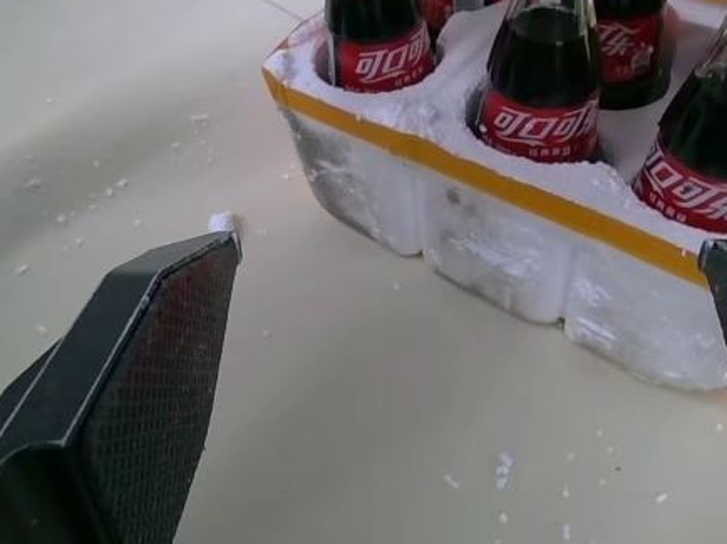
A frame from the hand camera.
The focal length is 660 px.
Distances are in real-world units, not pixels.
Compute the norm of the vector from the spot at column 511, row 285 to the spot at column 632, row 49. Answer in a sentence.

They're about 12.0 centimetres apart.

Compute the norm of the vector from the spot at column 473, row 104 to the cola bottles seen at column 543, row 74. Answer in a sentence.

They're about 5.2 centimetres apart.

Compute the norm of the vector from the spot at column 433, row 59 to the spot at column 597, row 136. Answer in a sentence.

They're about 8.6 centimetres apart.

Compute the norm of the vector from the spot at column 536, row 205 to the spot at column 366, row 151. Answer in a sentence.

They're about 8.5 centimetres apart.

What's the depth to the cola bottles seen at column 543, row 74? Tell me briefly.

About 24.2 centimetres from the camera.

